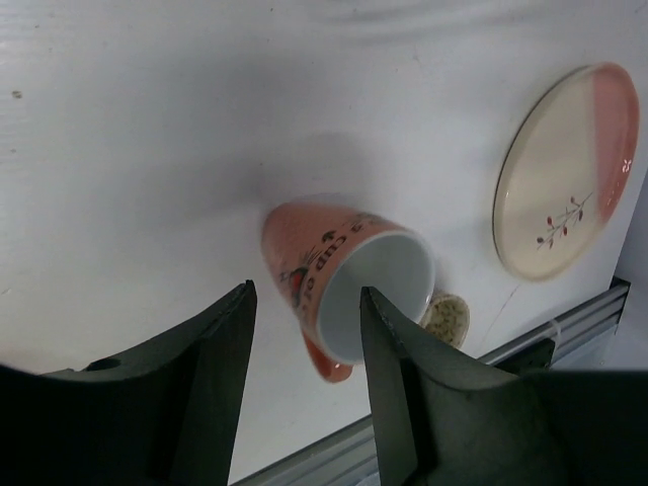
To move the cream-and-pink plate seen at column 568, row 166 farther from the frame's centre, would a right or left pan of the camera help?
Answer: Left.
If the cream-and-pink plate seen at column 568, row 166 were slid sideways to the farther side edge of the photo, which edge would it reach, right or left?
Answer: Left.
